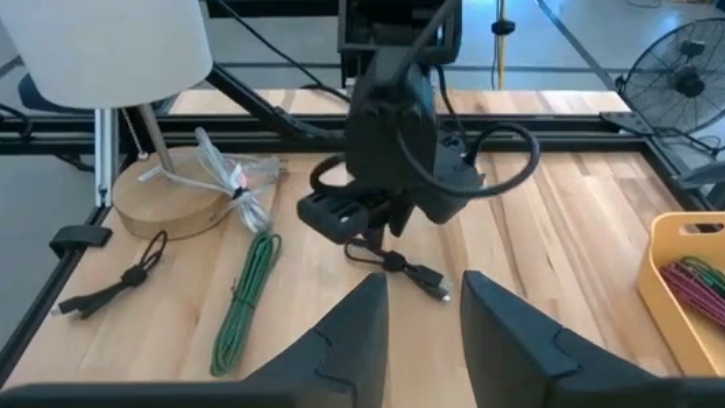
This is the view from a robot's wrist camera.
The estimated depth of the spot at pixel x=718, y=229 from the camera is 0.44m.
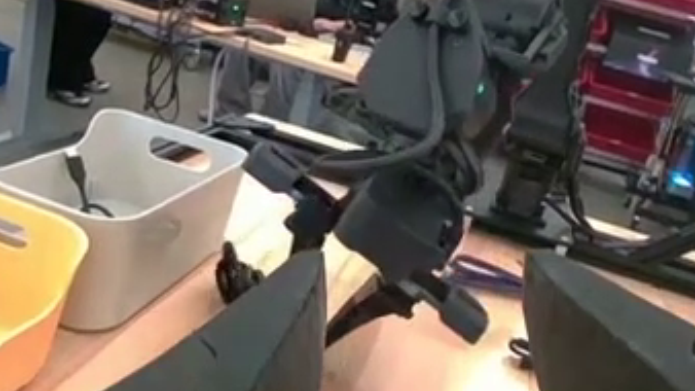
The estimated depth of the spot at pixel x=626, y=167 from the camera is 4.20m.
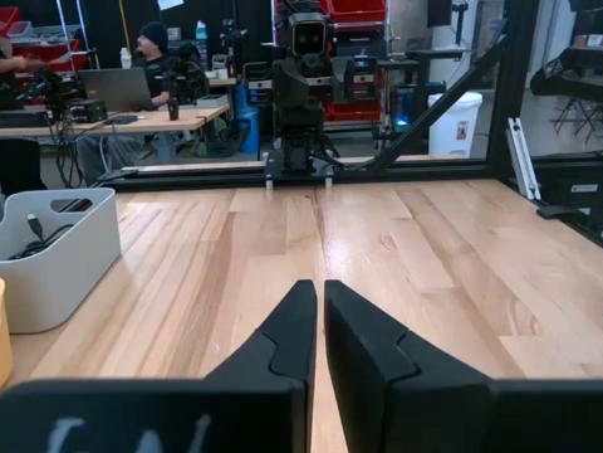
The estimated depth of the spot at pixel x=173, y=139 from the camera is 2.20m.
